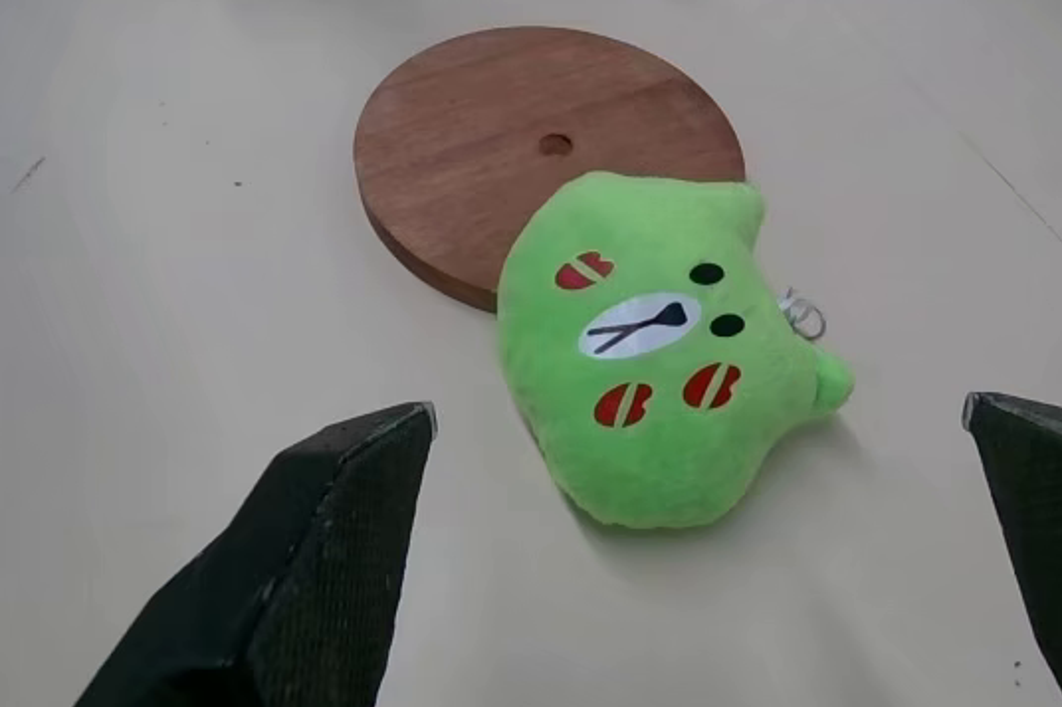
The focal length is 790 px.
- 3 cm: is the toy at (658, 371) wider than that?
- Yes
